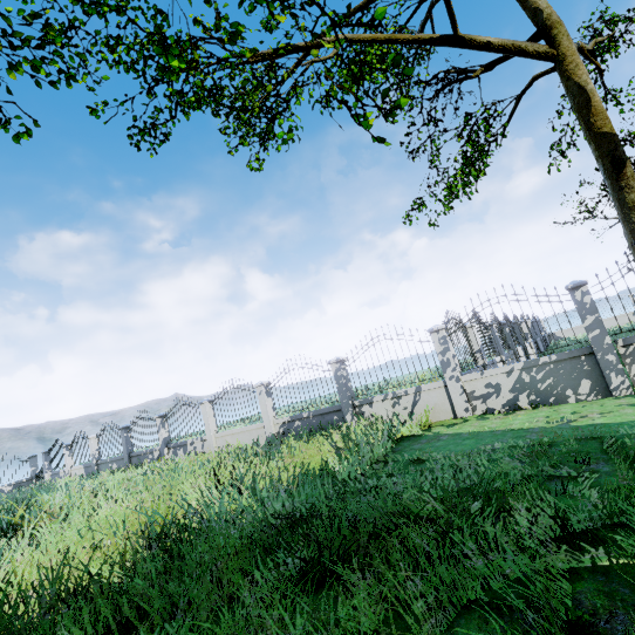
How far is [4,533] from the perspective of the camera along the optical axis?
669 centimetres

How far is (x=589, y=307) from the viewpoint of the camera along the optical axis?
7695mm

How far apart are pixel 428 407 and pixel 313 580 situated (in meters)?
6.70

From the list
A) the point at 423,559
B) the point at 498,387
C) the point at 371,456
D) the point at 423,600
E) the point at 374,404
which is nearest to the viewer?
the point at 423,600

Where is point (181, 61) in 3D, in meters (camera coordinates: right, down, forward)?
(-2.53, -4.74, 6.81)

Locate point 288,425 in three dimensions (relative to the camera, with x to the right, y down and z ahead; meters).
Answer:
(-0.95, 3.57, 12.48)

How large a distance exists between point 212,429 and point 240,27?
12.7 meters

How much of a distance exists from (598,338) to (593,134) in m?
10.9

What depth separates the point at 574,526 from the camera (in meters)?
2.96

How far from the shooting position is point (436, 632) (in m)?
2.27

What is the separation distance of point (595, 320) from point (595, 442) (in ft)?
12.6

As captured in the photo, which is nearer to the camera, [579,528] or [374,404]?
[579,528]

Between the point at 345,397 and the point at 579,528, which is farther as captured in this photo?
the point at 345,397

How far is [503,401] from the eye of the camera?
28.7ft

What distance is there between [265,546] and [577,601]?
280 cm

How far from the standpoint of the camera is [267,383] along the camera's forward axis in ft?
43.4

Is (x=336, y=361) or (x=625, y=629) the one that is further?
(x=336, y=361)

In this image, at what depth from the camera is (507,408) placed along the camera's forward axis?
870 centimetres

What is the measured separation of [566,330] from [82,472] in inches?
1450

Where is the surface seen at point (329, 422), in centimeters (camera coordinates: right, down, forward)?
(35, 299, 1081)

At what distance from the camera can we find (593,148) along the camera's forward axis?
14.2m

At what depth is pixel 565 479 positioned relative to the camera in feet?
13.0

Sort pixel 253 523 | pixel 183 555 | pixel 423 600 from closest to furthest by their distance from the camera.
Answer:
pixel 423 600 → pixel 183 555 → pixel 253 523
